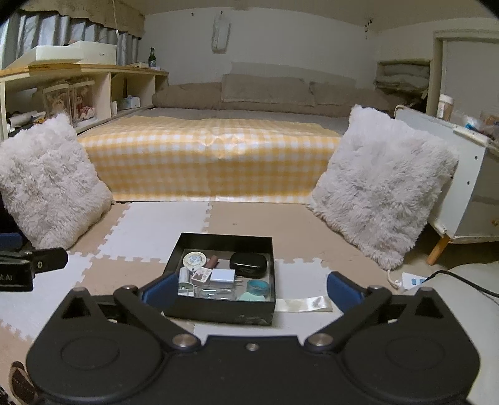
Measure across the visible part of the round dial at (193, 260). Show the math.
Actual size ≈ 5.1 cm
Endpoints: (184, 266), (204, 254)
Apparent size = sqrt((204 - 184)^2 + (266 - 254)^2) = 23 px
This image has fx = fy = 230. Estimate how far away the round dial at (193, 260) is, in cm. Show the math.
Depth = focal length * actual size / apparent size = 230 * 5.1 / 23 = 51.0 cm
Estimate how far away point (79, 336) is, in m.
0.045
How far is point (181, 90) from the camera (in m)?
1.583
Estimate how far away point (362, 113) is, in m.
0.594
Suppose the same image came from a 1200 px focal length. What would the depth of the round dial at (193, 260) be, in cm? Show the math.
Depth = focal length * actual size / apparent size = 1200 * 5.1 / 23 = 266.1 cm
